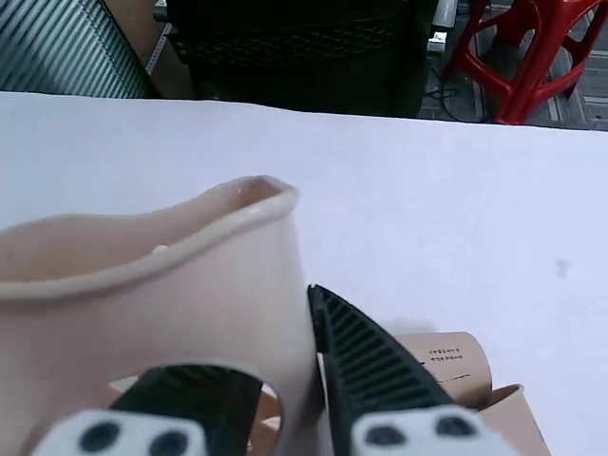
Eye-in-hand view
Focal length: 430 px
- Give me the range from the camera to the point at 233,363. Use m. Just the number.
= 0.100
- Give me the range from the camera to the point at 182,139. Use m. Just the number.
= 0.478
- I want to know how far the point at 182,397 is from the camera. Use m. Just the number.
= 0.087
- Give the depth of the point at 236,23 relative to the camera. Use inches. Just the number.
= 26.1
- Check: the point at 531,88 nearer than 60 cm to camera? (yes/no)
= No.
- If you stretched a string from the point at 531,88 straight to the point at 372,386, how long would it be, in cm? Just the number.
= 129.7
